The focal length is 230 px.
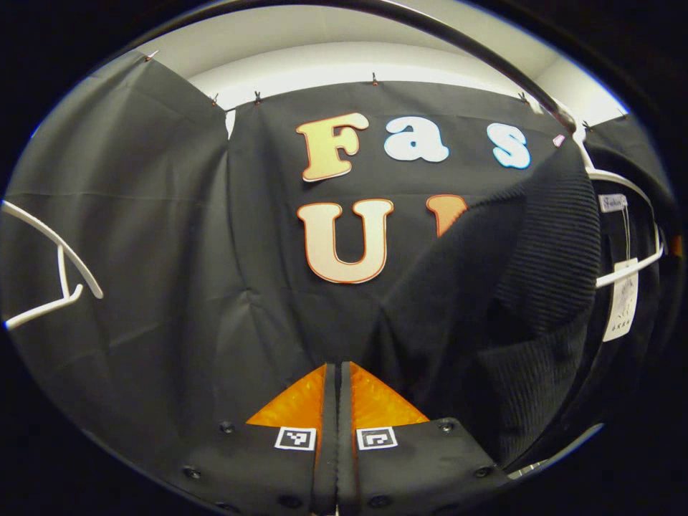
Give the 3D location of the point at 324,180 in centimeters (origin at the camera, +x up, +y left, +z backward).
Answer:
(35.0, 7.7, -86.8)

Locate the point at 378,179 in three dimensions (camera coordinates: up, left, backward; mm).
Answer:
(338, -130, -818)

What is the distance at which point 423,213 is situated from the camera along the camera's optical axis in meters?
0.78

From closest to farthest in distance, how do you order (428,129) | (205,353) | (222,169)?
(205,353), (428,129), (222,169)

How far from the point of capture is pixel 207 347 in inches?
25.74

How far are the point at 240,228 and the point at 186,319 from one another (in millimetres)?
534

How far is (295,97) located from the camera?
35.77 inches

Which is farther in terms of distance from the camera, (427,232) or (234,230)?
(234,230)

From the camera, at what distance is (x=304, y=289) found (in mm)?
911

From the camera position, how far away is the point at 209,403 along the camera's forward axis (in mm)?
556

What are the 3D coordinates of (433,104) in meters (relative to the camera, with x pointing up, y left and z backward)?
(0.787, -0.410, -0.751)

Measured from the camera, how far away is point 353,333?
86.8cm

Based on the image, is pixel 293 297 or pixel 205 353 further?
pixel 293 297

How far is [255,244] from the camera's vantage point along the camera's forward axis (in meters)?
0.95

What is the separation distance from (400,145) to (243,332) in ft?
3.52

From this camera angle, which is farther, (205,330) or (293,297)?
(293,297)

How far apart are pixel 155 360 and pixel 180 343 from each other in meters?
0.13

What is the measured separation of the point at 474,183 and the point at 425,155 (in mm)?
224

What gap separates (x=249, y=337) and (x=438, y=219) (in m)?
0.92

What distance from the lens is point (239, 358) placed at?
2.528 ft

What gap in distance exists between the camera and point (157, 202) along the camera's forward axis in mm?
530

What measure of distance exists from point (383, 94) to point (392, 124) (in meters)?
0.23

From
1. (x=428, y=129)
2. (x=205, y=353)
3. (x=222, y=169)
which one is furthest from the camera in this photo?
(x=222, y=169)
